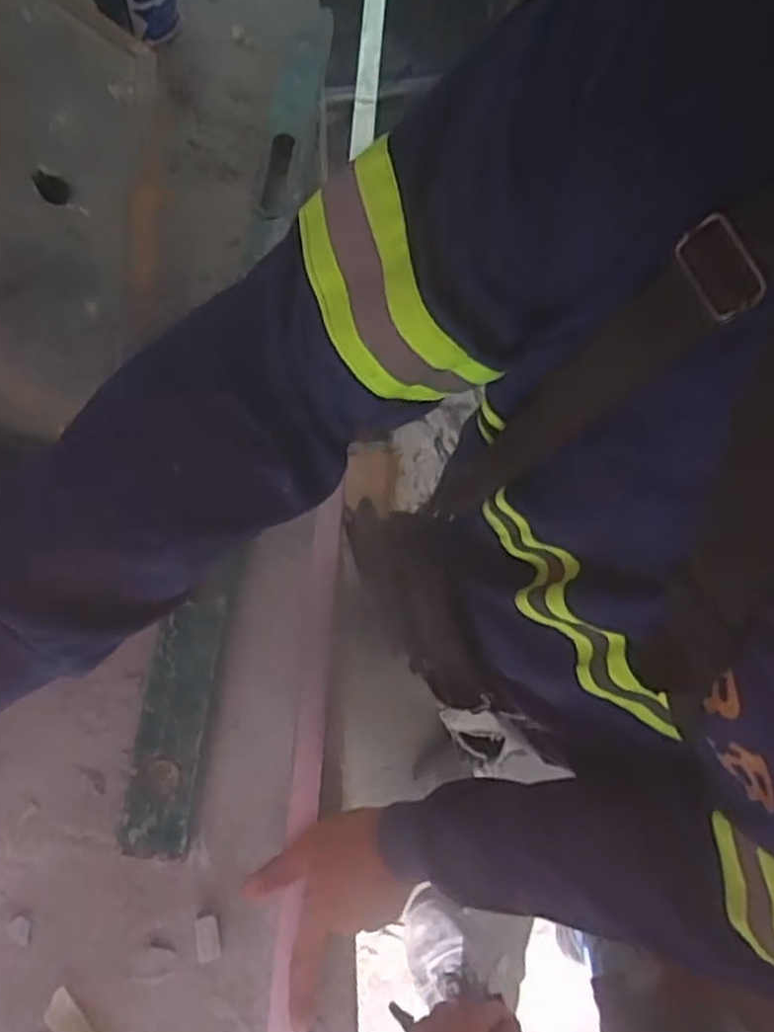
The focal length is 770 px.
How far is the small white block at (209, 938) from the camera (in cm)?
63.3
